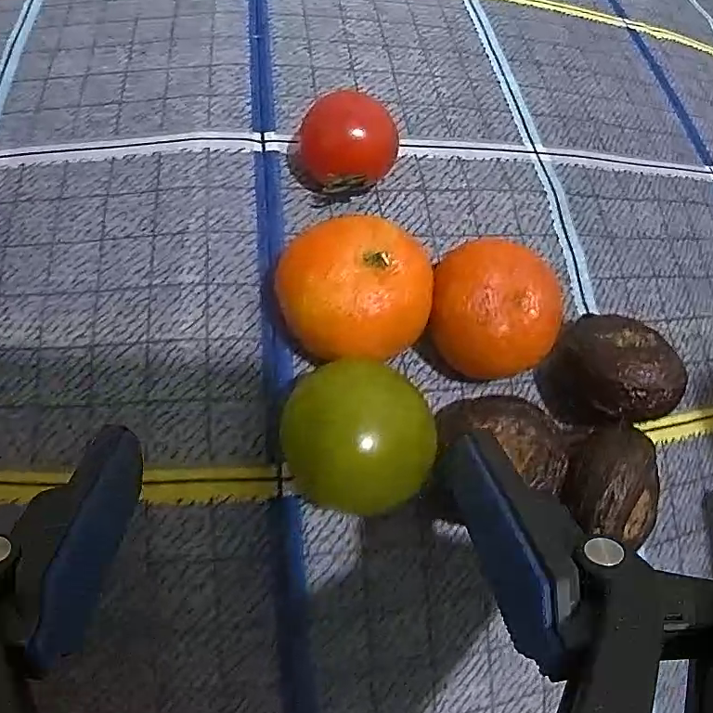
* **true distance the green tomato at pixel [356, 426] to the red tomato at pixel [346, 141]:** 3.3 inches
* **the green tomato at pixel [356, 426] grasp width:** 1.3 inches
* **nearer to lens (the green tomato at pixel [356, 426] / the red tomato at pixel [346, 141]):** The green tomato
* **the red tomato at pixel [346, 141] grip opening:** 1.2 inches
